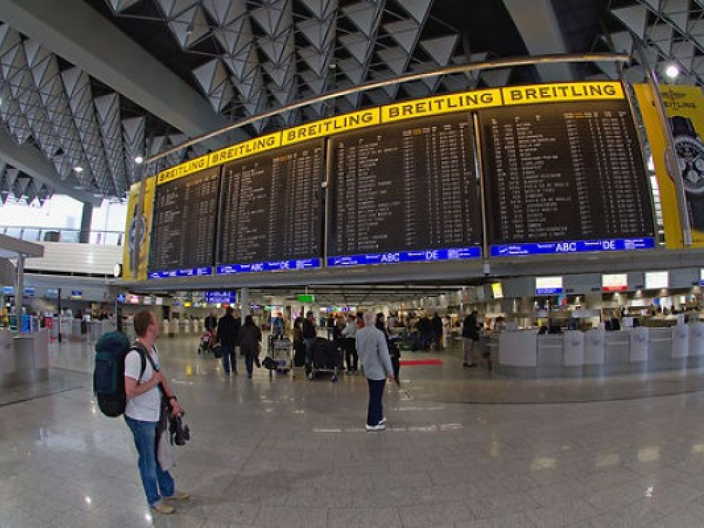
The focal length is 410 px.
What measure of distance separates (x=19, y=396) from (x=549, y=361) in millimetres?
10408

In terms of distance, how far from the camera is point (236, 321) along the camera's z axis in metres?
10.7

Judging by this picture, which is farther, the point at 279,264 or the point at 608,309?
the point at 608,309

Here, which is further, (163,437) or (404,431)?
(404,431)

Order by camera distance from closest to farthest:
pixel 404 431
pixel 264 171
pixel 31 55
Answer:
pixel 404 431 → pixel 264 171 → pixel 31 55

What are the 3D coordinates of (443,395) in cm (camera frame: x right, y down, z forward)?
(165, 236, 736)

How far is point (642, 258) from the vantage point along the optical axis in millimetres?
8080

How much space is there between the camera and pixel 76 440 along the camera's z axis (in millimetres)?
4988

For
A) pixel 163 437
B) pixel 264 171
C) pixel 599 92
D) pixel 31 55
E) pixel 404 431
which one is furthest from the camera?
pixel 31 55

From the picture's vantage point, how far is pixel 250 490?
3519 millimetres

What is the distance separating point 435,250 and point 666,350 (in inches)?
268

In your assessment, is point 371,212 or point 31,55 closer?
point 371,212

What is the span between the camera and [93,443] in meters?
4.90

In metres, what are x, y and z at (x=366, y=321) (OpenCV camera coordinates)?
(0.21, 0.81, 5.78)

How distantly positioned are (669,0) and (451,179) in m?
8.86

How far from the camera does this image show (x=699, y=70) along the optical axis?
14.3m

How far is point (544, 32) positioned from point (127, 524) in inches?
450

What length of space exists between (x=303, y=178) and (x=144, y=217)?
18.7 ft

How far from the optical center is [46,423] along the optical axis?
5777 millimetres

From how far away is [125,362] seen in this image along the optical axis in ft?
10.2

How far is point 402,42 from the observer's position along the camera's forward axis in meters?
10.8

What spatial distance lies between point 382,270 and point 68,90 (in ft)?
46.9

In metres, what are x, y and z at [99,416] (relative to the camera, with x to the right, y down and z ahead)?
(-3.69, 2.23, 6.15)
